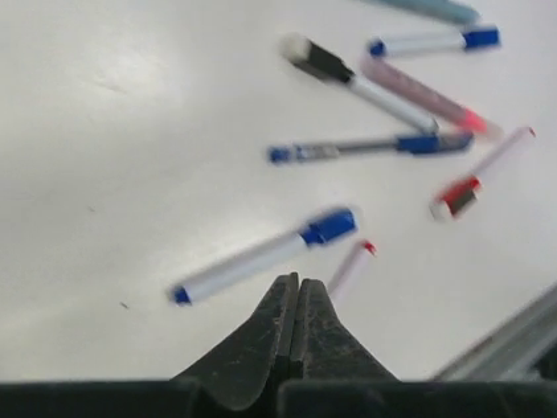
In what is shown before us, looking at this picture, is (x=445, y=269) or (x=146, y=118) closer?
(x=146, y=118)

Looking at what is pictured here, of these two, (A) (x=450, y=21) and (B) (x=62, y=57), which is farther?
(A) (x=450, y=21)

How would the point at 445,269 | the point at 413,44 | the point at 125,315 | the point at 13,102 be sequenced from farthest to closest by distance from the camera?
the point at 445,269 → the point at 413,44 → the point at 125,315 → the point at 13,102

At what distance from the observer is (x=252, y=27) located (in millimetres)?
258

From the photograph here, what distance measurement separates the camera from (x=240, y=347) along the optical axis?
92 mm

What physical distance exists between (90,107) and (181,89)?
0.134 ft

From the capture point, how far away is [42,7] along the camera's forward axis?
214 mm

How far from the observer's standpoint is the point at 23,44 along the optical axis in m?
0.211

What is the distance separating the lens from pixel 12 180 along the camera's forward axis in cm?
21.2

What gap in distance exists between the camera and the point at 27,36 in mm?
212

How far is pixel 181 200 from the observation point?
24.6 centimetres

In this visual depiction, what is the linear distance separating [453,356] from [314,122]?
192 millimetres

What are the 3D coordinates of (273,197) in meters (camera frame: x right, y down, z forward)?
(-0.002, -0.006, 0.269)

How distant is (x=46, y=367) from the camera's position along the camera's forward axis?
0.221 meters

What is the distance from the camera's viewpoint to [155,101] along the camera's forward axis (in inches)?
9.35

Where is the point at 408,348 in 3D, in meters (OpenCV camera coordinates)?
(0.083, 0.090, 0.324)

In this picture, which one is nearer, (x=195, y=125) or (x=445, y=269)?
(x=195, y=125)

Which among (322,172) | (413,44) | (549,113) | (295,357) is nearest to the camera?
(295,357)

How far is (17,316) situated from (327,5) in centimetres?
21.1

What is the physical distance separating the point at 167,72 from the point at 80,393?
221mm

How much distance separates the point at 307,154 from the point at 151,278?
0.327 feet

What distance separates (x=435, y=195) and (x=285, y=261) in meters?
0.117

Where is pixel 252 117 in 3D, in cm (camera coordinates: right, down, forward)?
(-1.3, -4.5, 26.1)
